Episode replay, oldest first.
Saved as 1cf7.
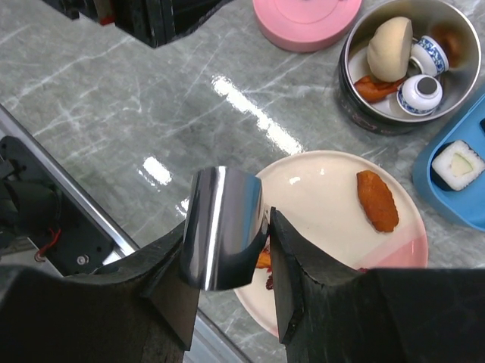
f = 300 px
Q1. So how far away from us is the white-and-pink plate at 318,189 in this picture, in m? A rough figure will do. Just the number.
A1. 0.32

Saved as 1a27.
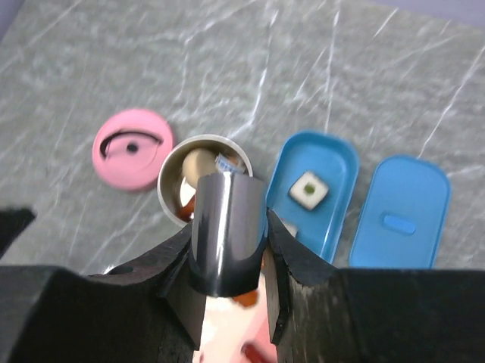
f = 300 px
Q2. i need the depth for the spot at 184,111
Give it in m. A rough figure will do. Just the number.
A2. 0.46

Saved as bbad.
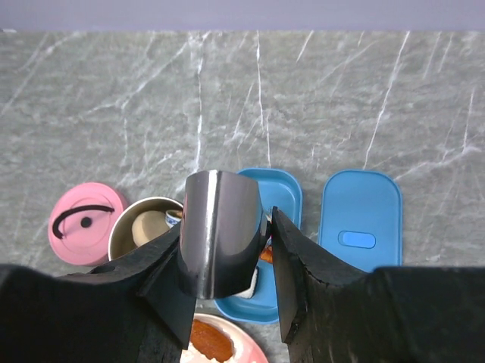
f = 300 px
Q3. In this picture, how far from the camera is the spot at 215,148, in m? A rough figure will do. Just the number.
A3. 0.46

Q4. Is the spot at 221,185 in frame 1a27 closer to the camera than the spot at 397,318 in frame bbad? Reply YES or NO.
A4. NO

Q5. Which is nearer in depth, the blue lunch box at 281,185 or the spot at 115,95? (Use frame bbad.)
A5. blue lunch box at 281,185

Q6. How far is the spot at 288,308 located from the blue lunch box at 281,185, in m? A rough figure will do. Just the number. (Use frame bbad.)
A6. 0.34

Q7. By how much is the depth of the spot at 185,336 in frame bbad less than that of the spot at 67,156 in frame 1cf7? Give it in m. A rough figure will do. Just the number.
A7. 0.26

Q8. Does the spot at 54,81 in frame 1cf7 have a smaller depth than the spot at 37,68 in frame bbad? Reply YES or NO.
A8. YES

